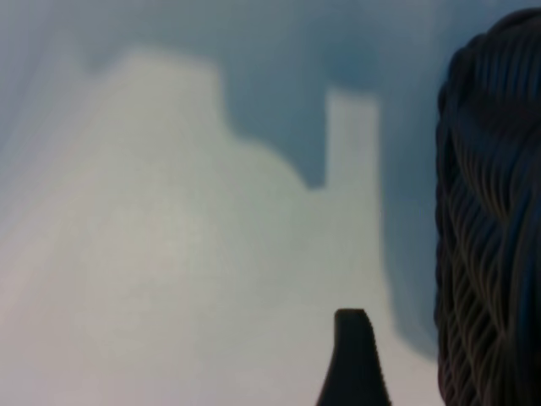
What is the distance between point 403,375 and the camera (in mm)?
188
